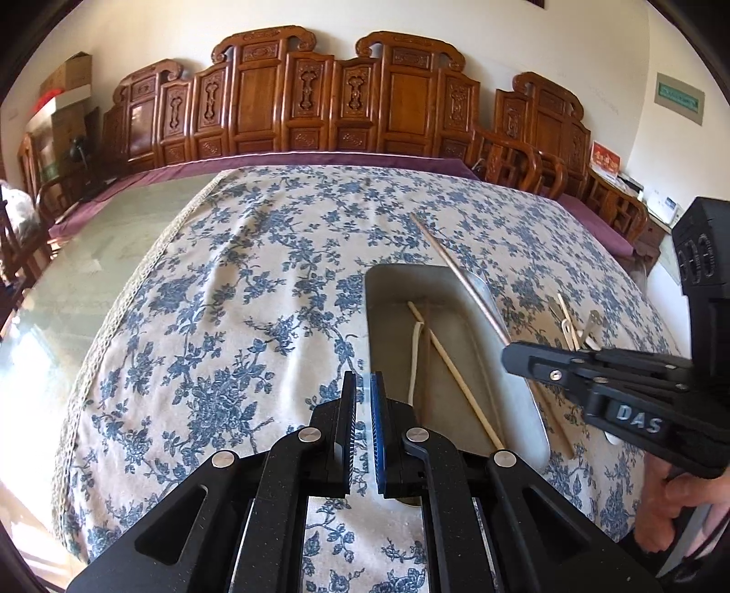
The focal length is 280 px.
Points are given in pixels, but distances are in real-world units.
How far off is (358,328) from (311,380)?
7.2cm

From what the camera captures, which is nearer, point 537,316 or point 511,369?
point 511,369

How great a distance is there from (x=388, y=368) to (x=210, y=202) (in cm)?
45.6

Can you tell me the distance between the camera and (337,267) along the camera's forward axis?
13.30 inches

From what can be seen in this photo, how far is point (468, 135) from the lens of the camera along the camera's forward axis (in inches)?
43.13

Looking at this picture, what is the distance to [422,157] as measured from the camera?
3.727ft

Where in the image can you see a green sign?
(679, 98)

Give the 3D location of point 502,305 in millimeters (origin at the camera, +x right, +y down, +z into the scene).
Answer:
(171, -6, 319)

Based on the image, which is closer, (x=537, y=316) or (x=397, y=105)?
(x=537, y=316)

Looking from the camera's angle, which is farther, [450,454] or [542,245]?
[542,245]

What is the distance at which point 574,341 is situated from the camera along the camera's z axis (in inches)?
10.77

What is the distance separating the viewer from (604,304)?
0.35m

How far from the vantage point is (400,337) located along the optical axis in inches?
10.63

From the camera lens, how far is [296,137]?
107.8cm

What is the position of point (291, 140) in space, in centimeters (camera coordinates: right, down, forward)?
(-33.5, -77.6, 108.4)

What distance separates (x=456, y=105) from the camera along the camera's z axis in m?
1.01

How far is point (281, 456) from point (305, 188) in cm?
53.2

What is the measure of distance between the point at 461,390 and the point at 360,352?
0.324 ft
